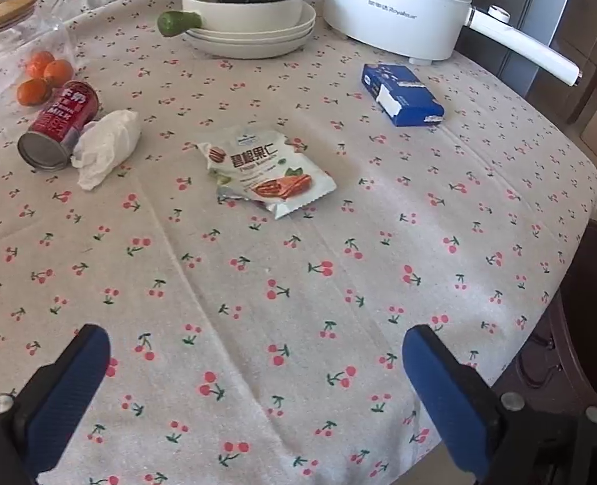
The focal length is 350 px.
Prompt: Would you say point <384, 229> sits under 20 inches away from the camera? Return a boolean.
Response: True

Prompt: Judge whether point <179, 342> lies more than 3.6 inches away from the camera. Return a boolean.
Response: True

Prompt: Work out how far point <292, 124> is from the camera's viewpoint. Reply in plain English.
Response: Looks like 12.6 inches.

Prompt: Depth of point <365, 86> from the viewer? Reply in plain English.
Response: Depth: 14.5 inches.

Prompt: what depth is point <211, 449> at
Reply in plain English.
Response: Somewhere near 6.4 inches.

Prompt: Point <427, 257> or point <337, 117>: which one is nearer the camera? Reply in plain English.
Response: Pretty sure it's point <427, 257>.

